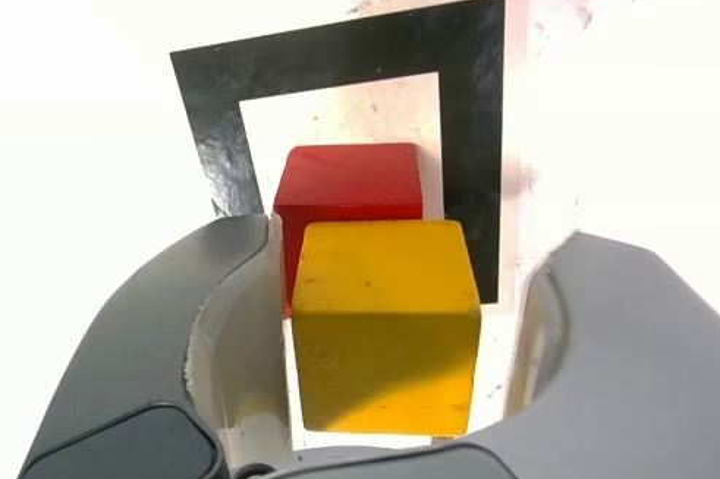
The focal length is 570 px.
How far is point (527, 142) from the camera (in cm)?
17.5
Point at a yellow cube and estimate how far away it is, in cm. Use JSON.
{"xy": [386, 327], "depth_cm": 11.5}
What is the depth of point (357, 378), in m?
0.12
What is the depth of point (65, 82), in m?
0.18
